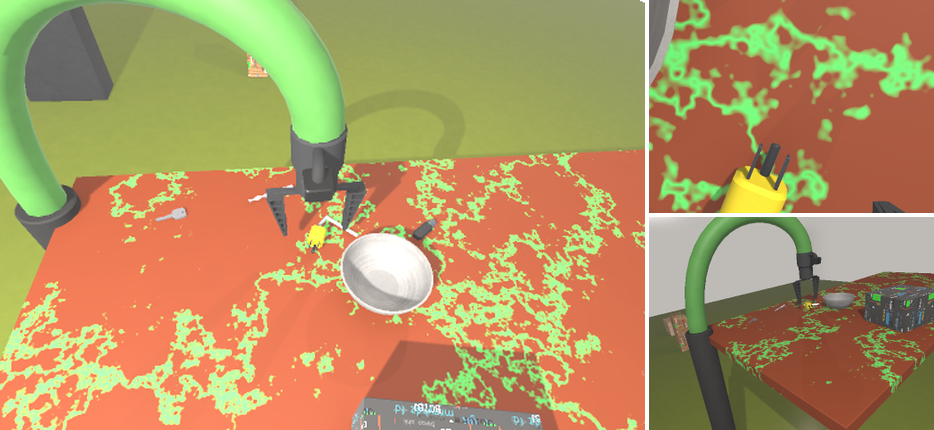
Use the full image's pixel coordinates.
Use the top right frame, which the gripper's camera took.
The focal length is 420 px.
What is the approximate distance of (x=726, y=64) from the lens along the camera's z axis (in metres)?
0.192

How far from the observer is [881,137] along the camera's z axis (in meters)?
0.196

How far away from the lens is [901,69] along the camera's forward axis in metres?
0.191

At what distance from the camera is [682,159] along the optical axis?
19.8 centimetres

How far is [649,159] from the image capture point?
0.199 metres

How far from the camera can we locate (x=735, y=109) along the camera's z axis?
195 mm

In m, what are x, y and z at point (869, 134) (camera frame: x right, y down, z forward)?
(0.036, 0.013, 0.195)

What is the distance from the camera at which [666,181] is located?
200mm

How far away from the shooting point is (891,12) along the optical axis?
0.616ft
